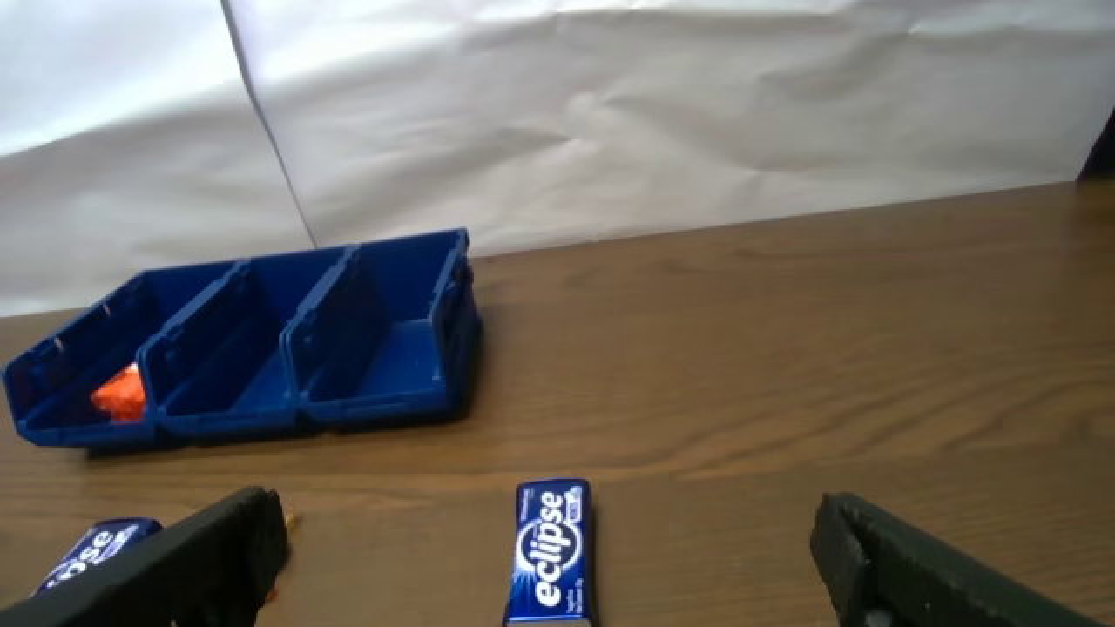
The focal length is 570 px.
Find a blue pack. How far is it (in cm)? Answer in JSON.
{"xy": [551, 577], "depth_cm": 24.5}
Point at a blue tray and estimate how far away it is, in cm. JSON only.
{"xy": [291, 342], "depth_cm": 36.2}
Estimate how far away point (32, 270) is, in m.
0.647
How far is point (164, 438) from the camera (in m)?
0.388
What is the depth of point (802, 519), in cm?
28.4
